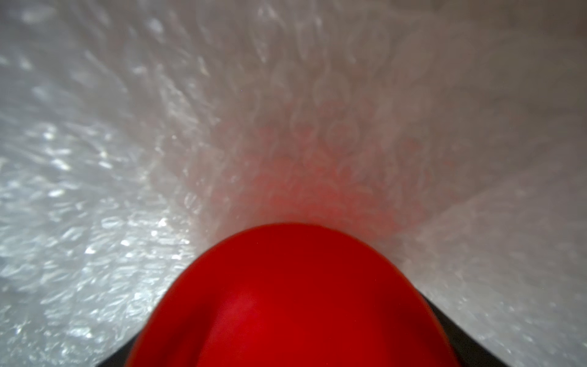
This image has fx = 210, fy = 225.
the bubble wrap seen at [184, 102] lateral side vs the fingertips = Left.
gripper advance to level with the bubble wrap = 8 mm.
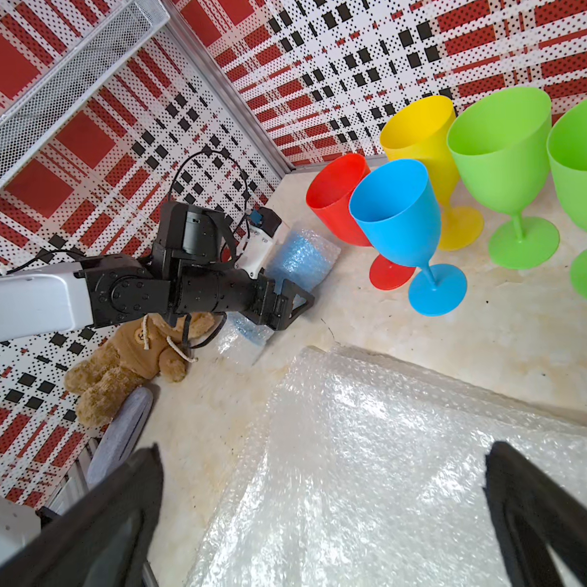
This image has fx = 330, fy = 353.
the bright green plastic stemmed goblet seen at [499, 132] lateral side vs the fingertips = Right.
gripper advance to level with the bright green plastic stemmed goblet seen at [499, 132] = 303 mm.
